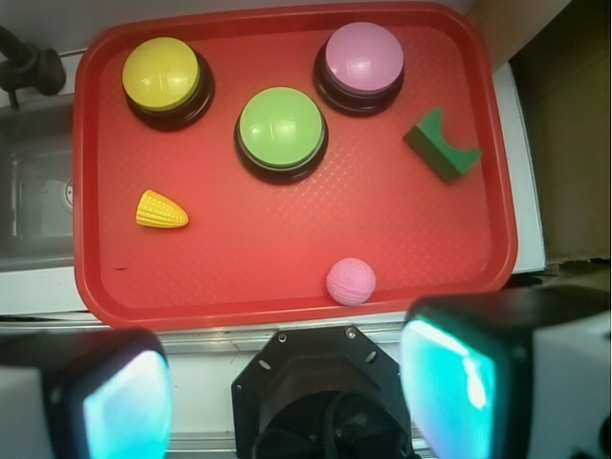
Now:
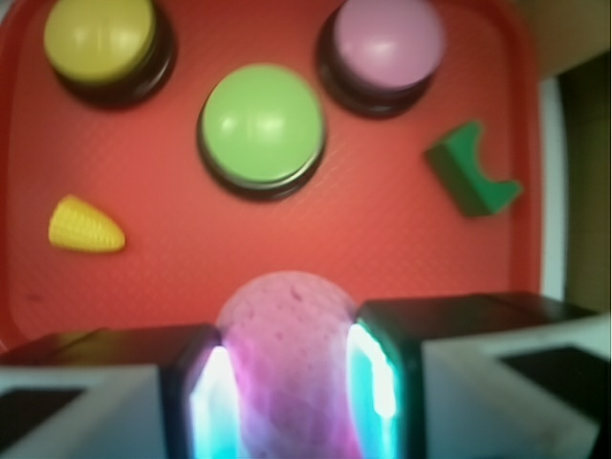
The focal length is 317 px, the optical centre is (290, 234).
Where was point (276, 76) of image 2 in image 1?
[287, 93]
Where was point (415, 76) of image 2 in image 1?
[388, 82]
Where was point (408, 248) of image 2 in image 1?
[401, 210]
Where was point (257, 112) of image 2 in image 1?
[276, 119]
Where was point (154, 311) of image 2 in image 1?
[211, 272]
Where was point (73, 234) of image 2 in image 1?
[152, 217]
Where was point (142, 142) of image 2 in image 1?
[196, 151]
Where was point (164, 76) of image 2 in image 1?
[208, 104]
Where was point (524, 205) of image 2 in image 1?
[491, 167]
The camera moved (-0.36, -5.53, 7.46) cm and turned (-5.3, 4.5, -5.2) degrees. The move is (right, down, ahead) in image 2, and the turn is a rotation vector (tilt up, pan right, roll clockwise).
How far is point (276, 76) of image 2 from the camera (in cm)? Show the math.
Same point in image 1: (287, 93)
Lens distortion: small
Without the rotation = (287, 93) rotated by (5.3, -4.5, 5.2) degrees = (276, 55)
Disparity in y = 55 - 76 = -21 px
Pixels from centre = 55 - 234 = -179 px
Depth = (focal length · move down - pixels from centre · move ahead) / disparity = (317 · (-5.53) - (-179) · 7.46) / (-21) = (-1753.01 - (-1335.34)) / (-21) = -417.67 / (-21) = 19.9 cm
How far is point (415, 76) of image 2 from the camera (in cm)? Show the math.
Same point in image 1: (388, 82)
Lens distortion: small
Without the rotation = (388, 82) rotated by (5.3, -4.5, 5.2) degrees = (380, 57)
Disparity in x = 380 - 415 = -35 px
Pixels from centre = 380 - 290 = 90 px
Depth = (focal length · move right - pixels from centre · move ahead) / disparity = (317 · (-0.36) - 90 · 7.46) / (-35) = (-114.12 - 671.4) / (-35) = -785.52 / (-35) = 22.4 cm
